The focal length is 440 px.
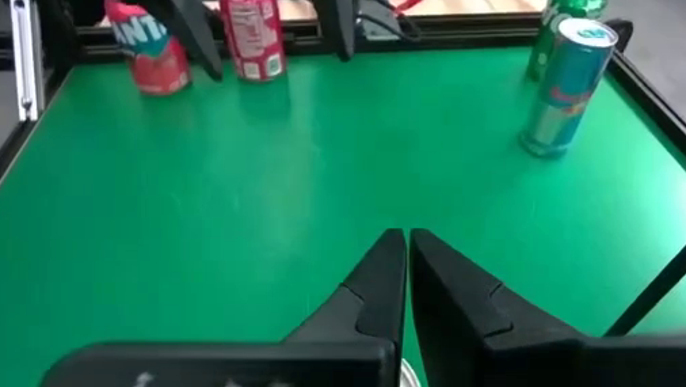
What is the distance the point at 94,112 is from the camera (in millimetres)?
526

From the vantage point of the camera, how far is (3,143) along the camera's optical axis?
50.1 cm

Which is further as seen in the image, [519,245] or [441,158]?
[441,158]

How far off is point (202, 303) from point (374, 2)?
1.519 feet

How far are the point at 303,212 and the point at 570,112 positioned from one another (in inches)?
10.88

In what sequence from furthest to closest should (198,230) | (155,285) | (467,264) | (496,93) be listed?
(496,93) → (198,230) → (155,285) → (467,264)

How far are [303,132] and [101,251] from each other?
22.5 cm

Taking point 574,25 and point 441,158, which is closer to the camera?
point 574,25

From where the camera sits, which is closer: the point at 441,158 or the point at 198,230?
the point at 198,230

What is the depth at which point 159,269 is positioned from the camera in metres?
0.379

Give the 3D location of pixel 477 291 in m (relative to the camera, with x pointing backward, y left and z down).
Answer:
(-0.072, -0.022, 0.016)

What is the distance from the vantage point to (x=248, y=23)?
49.8cm

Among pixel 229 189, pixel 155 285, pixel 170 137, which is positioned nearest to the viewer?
pixel 155 285

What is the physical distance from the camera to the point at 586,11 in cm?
47.1

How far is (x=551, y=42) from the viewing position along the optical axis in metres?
0.510

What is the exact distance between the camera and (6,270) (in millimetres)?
382

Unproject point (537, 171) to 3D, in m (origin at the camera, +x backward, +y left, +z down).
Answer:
(-0.447, -0.203, -0.023)

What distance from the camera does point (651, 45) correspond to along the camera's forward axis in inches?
85.95

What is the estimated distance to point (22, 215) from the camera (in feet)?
1.387

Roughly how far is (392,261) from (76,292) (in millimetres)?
364

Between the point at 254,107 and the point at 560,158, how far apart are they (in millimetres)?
352

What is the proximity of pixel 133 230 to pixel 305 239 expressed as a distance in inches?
6.08

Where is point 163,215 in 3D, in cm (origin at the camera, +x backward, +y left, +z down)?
(-41.8, 16.4, 1.9)
